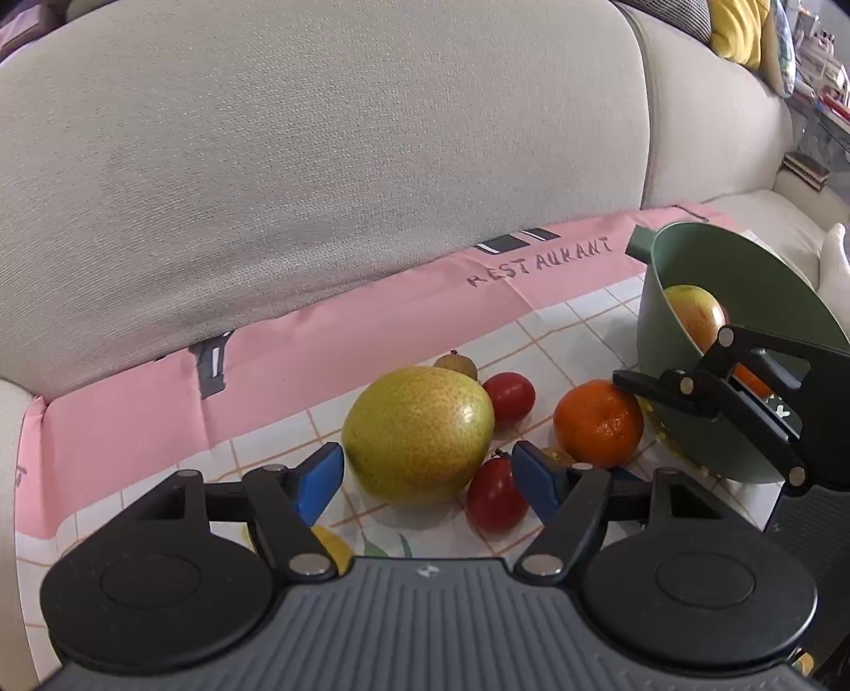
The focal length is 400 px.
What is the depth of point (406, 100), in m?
0.256
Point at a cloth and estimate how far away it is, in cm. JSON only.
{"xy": [159, 425], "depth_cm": 20.7}
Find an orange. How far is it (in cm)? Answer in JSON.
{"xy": [598, 422], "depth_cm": 17.2}
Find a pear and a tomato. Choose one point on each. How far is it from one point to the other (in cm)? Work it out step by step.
Pear: pixel (417, 433), depth ≈ 15.0 cm
Tomato: pixel (509, 394), depth ≈ 19.7 cm
Gap across the image ≈ 4.6 cm
Depth gap = 19.7 - 15.0 = 4.7 cm
Total distance = sqrt(gap across the image^2 + depth gap^2) = sqrt(4.6^2 + 4.7^2) = 6.6 cm
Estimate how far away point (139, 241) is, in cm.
21.4
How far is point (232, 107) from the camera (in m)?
0.204
